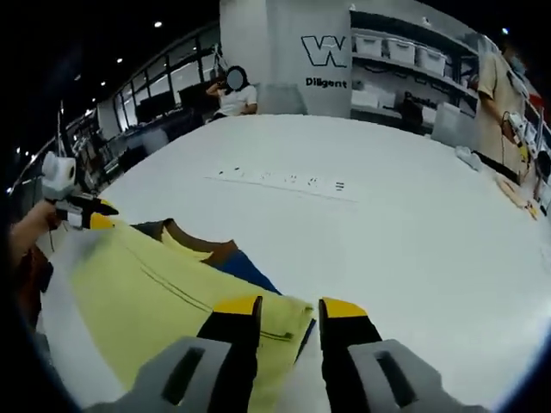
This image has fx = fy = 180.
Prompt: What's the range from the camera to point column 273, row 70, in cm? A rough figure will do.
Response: 176 centimeters

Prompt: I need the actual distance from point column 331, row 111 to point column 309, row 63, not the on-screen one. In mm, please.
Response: 736 millimeters

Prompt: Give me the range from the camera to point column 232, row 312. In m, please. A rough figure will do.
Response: 0.08 meters

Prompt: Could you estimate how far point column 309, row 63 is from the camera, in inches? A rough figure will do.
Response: 67 inches

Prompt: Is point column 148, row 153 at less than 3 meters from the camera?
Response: yes

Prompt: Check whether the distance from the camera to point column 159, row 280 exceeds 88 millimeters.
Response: yes

